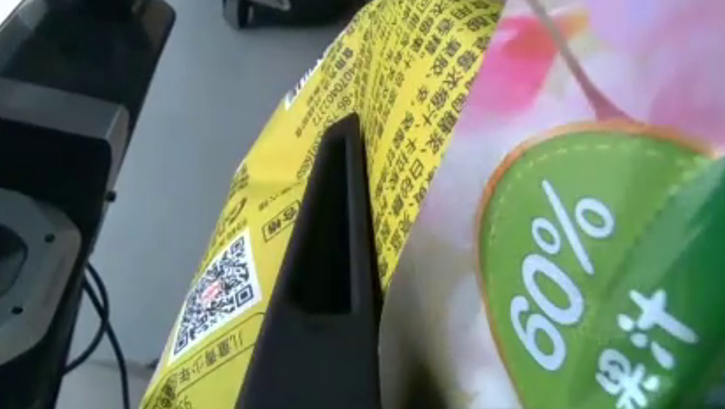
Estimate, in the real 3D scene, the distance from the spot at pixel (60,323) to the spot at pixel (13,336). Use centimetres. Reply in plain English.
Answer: About 3.5 centimetres apart.
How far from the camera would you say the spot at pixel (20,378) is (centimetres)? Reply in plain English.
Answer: Approximately 34.6 centimetres.
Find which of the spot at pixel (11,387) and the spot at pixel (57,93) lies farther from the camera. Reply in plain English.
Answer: Probably the spot at pixel (57,93).
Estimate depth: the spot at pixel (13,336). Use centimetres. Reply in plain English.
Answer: I'd say 34.7 centimetres.
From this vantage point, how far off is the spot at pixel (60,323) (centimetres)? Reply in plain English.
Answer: Depth: 38.0 centimetres.
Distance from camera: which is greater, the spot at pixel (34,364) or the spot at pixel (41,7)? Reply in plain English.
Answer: The more distant is the spot at pixel (41,7).
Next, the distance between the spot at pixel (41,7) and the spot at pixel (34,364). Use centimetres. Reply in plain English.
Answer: It's about 35.2 centimetres.
